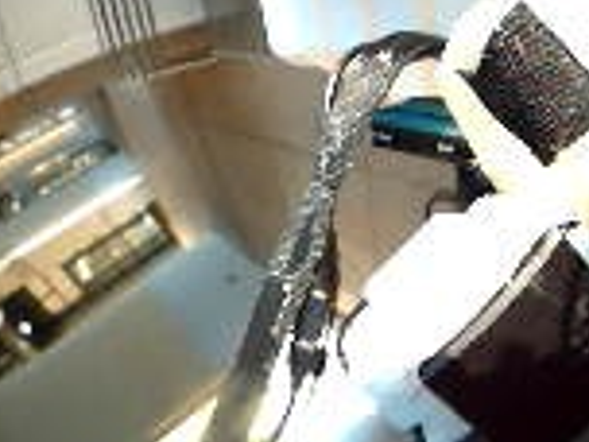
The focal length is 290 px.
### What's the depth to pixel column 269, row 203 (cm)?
around 258.8 centimeters

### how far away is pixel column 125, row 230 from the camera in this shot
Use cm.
around 422.9 centimeters

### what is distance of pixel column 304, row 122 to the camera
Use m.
around 1.609 meters

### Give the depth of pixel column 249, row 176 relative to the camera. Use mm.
around 2529 millimeters

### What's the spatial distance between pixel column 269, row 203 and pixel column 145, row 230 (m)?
around 2.823 meters

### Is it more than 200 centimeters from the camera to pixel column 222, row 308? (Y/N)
Y

